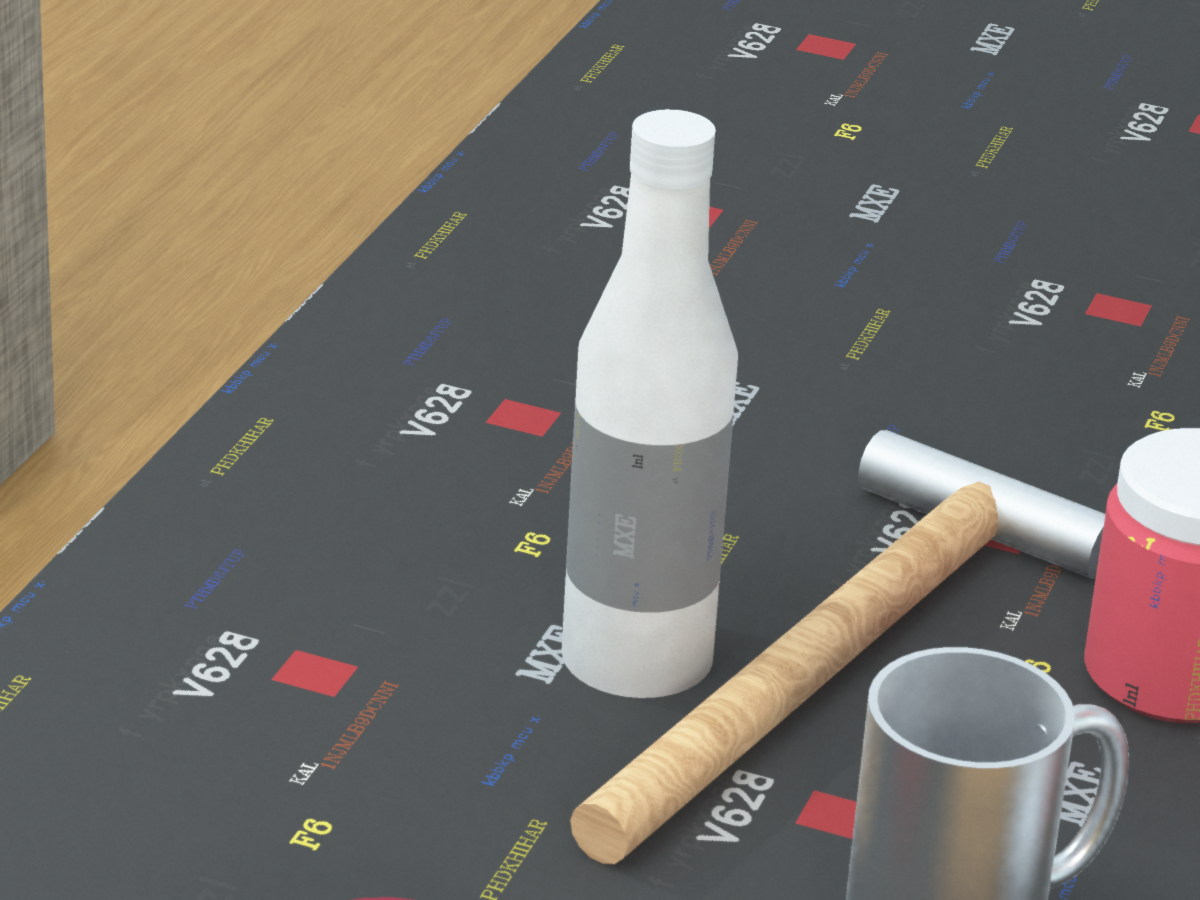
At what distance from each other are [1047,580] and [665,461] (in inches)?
8.65

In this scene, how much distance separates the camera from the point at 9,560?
8.378ft

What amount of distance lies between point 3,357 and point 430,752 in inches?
52.16

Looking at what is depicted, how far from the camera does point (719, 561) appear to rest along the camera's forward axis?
4.461ft

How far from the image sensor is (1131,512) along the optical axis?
133.9cm

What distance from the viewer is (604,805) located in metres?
1.26

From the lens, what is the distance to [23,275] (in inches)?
101.87

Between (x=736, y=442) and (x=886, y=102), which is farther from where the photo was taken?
(x=886, y=102)

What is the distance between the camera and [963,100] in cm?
184.0

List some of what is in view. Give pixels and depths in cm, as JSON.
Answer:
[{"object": "bottle", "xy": [652, 434], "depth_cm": 130.5}, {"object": "mug", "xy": [974, 807], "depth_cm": 115.9}]

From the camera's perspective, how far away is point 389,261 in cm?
165.8

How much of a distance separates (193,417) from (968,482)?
336 millimetres

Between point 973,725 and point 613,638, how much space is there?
184 millimetres

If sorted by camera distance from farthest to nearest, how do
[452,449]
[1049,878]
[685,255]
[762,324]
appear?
[762,324] → [452,449] → [685,255] → [1049,878]

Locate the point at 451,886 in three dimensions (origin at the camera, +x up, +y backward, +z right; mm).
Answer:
(-156, -1262, -53)

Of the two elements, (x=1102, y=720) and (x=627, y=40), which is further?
(x=627, y=40)

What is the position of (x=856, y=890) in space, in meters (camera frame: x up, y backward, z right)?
(-0.151, -1.207, 0.088)

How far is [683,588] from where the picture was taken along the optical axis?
1.34 meters
